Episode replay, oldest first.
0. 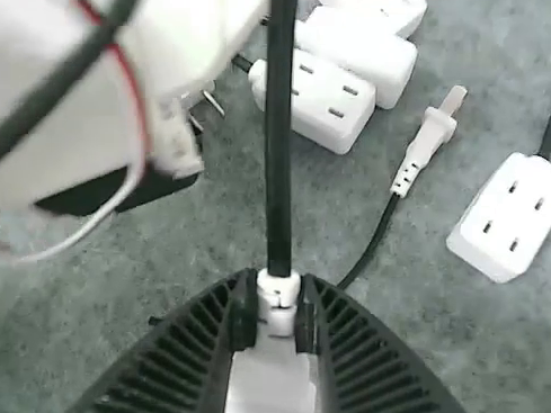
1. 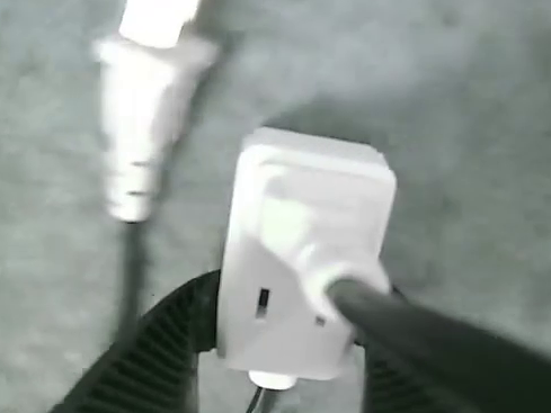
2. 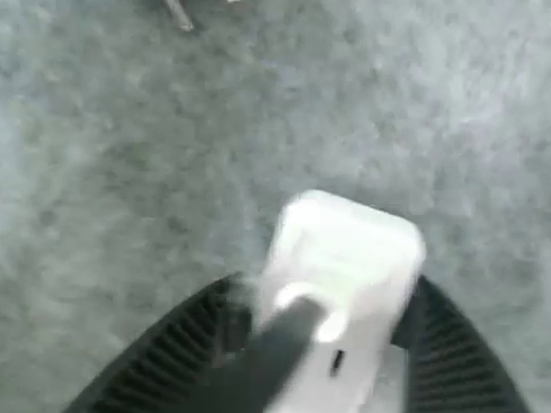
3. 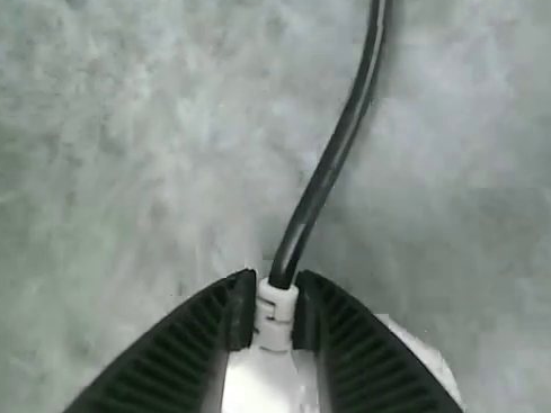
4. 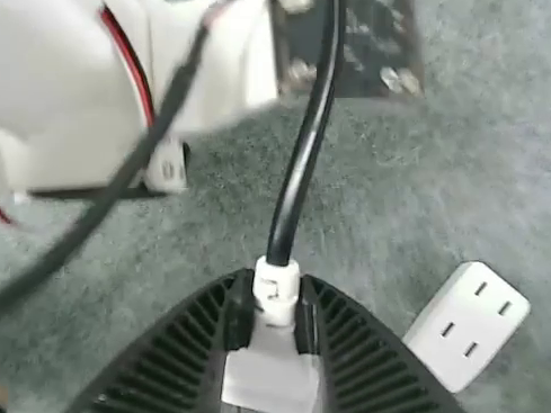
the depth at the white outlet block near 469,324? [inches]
Approx. 8.9 inches
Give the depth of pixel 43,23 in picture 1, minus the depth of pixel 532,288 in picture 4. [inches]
-4.5 inches
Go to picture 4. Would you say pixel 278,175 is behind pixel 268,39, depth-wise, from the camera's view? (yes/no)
Yes
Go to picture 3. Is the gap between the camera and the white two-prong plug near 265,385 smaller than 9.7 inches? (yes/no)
Yes
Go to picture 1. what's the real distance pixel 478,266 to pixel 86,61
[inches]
Approx. 4.3 inches
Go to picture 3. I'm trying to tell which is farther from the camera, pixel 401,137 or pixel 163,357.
Pixel 401,137
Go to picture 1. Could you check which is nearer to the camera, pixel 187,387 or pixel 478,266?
Pixel 187,387
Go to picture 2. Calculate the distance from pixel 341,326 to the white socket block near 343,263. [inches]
Approx. 0.5 inches
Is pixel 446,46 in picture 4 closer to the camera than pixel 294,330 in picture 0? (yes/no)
No
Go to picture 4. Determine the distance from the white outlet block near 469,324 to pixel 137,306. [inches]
Approx. 5.8 inches
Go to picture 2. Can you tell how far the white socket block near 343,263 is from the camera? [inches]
Approx. 4.4 inches
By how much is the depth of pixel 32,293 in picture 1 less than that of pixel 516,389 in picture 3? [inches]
0.9 inches
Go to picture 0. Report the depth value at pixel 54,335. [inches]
Approx. 8.6 inches
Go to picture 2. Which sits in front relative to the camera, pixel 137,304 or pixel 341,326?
Pixel 341,326
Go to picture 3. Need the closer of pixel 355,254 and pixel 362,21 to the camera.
Pixel 362,21
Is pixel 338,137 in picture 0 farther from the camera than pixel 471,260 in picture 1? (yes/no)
Yes
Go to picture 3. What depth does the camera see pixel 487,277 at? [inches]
Approx. 5.8 inches
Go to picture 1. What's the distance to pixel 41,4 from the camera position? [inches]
Approx. 4.6 inches
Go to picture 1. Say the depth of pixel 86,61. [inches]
Approx. 4.8 inches
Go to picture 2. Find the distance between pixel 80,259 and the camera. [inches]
Approx. 5.4 inches
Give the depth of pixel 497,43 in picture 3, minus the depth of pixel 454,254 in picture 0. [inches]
-3.9 inches
